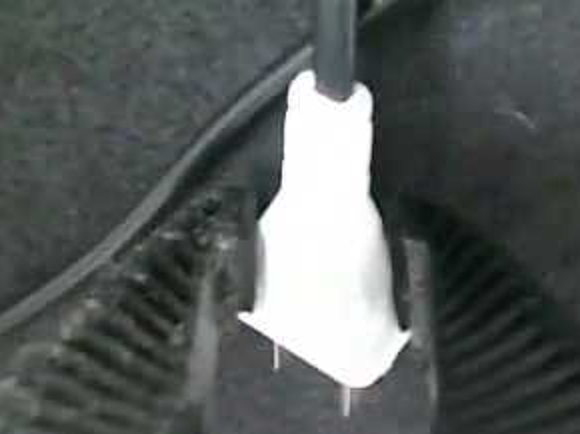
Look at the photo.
Operator: Tell me the distance from the viewpoint to the point at (215, 295). A rough figure will do.
Robot: 0.11 m
Operator: camera to the point at (35, 141) distance pls
A rough figure will do.
Robot: 0.12 m
Operator: Please report the distance between the lens and the plug. A rough figure will do.
Robot: 0.11 m
